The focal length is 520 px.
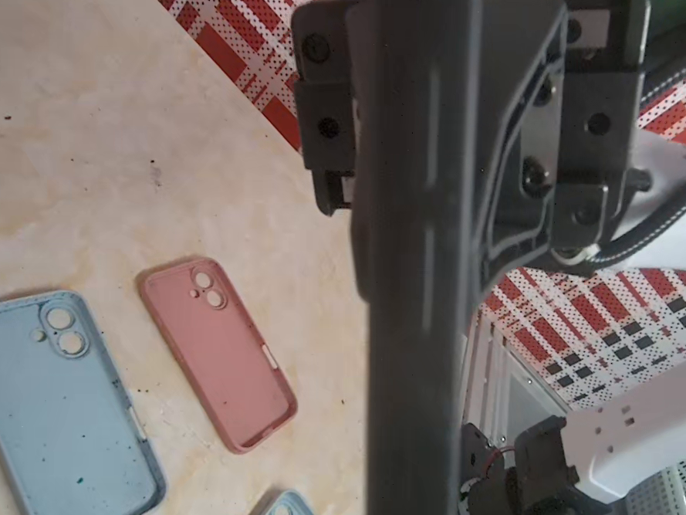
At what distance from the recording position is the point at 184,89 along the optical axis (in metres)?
0.576

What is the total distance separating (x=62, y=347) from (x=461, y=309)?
369mm

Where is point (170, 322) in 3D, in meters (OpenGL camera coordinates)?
(-0.130, -0.047, -0.420)

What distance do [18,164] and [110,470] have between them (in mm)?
220

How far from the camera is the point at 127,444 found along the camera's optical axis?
35.7 cm

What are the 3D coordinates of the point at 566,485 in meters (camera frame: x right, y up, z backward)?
(0.193, -0.182, -0.423)

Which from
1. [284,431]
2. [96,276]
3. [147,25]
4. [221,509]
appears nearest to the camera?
[221,509]

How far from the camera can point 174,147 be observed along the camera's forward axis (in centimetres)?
52.3

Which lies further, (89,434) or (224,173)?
(224,173)

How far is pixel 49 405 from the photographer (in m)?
0.340

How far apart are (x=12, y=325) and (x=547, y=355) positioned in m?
0.679

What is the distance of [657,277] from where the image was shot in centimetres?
66.0

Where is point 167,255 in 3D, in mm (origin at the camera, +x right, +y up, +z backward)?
(-142, 1, -454)

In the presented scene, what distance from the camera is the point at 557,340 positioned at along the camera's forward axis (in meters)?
0.755

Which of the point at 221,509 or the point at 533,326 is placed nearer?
the point at 221,509

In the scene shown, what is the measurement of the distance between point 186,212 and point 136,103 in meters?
0.114

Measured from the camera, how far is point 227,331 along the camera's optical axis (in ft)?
1.479

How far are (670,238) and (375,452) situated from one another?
26.2 centimetres

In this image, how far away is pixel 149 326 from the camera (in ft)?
1.353

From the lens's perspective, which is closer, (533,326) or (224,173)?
(224,173)

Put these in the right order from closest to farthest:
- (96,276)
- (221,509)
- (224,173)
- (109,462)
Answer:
1. (109,462)
2. (221,509)
3. (96,276)
4. (224,173)

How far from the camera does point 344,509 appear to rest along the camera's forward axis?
0.439 meters

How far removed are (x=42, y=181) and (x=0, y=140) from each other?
3.7 cm
